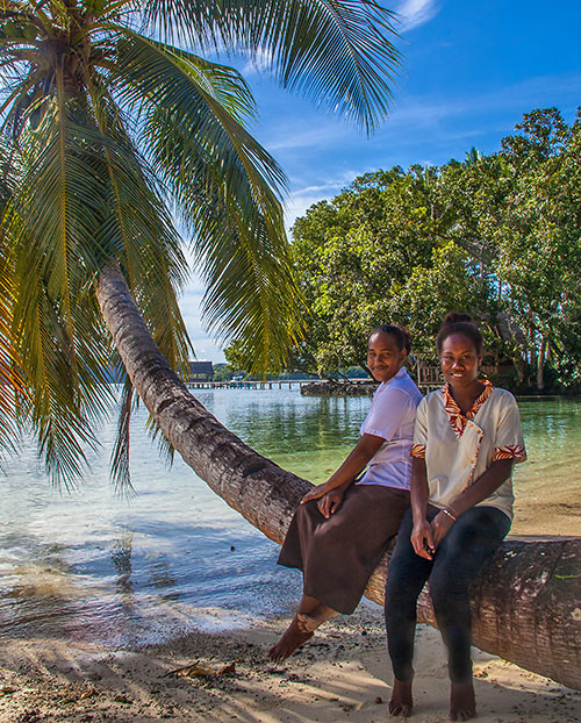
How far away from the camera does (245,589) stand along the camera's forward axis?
6570mm

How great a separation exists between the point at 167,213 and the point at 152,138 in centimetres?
74

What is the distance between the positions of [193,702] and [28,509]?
8.99m

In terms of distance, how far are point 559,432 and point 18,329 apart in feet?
58.1

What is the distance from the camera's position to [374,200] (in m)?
32.4

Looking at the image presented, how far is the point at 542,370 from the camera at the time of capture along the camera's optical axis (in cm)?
3425

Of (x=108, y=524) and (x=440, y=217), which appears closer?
(x=108, y=524)

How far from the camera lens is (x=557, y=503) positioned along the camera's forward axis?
393 inches

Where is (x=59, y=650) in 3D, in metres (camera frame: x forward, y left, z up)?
(5.01, 1.79, -2.25)

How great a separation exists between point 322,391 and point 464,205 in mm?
27572

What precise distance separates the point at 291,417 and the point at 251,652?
27.1m

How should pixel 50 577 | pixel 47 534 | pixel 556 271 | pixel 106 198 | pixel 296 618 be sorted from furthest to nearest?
pixel 556 271 → pixel 47 534 → pixel 50 577 → pixel 106 198 → pixel 296 618

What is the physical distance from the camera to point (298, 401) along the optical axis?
50.3 meters

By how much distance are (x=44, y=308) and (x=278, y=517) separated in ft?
12.0

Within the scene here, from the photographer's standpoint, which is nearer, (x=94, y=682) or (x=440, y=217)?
(x=94, y=682)

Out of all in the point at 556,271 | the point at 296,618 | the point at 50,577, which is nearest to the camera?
the point at 296,618

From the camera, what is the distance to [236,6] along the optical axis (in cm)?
620

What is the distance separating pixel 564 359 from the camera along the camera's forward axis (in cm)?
3191

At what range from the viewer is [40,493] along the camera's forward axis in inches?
526

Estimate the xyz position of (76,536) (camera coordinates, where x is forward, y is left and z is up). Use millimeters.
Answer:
(9734, 3240, -2643)

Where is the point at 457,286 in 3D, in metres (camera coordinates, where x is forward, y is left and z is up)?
(29.20, -7.56, 3.40)

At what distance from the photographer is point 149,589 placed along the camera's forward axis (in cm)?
682

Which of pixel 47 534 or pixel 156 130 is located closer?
pixel 156 130
